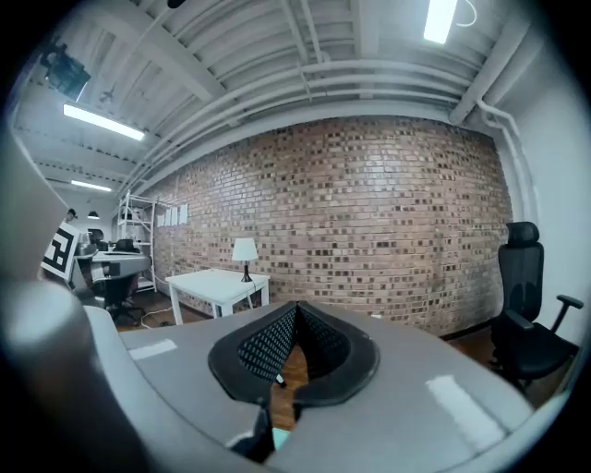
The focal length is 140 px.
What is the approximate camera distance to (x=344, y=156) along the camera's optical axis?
116.5cm

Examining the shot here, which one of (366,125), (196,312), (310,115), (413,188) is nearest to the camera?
(413,188)

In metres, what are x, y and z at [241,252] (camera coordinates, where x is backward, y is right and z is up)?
(-1.046, -0.458, -0.143)

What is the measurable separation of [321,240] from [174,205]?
2416 millimetres

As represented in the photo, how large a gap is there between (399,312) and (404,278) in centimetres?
32.1

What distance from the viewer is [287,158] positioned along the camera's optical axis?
1313mm

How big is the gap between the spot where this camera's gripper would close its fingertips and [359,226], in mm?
1145

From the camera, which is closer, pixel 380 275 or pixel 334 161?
pixel 380 275

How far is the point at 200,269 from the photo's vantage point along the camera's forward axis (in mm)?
1579

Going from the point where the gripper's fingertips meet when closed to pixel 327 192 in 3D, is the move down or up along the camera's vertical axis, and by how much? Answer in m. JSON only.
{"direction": "up", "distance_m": 0.428}

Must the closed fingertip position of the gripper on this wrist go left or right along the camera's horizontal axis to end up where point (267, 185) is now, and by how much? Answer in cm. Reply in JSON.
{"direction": "left", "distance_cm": 32.1}

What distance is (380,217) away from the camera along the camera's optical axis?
3.530 ft

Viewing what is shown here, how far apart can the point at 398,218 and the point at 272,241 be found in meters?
1.15

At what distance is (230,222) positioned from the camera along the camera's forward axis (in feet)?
4.81

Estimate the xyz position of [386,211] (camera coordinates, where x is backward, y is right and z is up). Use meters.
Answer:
(-1.064, 0.741, 0.200)

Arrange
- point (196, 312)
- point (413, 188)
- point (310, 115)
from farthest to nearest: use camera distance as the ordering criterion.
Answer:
1. point (196, 312)
2. point (310, 115)
3. point (413, 188)

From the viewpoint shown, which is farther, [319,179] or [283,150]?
[283,150]

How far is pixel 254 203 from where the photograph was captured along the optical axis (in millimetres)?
1390

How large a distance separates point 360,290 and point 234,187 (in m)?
1.69

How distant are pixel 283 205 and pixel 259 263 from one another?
626 millimetres

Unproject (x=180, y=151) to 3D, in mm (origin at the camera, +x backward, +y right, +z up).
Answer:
(-1814, -2125, 1478)

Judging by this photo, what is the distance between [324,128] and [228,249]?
166.6 centimetres

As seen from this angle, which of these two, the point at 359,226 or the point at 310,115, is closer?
the point at 359,226

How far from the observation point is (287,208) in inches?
50.90

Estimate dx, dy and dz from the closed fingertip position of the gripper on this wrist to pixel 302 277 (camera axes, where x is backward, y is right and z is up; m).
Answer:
(-1.126, 0.035, -0.340)

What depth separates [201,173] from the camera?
5.431ft

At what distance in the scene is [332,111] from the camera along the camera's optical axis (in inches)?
47.14
